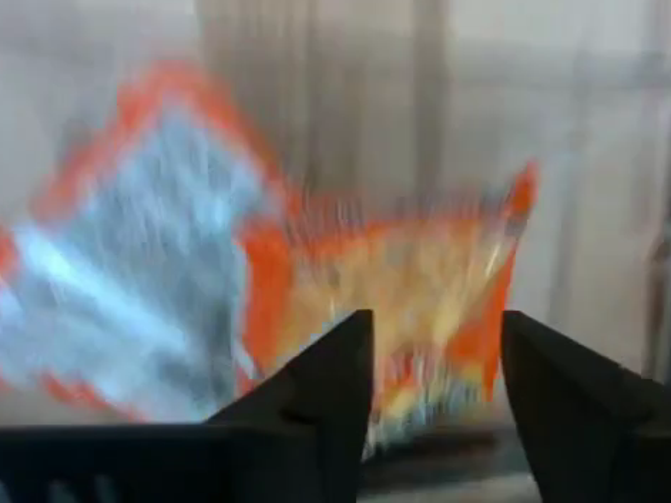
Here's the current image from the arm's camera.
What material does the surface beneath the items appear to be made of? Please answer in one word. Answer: Wood
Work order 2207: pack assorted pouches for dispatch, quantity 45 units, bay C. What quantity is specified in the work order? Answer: The work order specifies a quantity of 45 units.
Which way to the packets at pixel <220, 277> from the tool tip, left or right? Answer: left
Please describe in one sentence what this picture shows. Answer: A blurry view past dark gripper fingers shows two crinkled packets with orange edges, one silvery and one yellowish, lying on a pale, streaked surface.
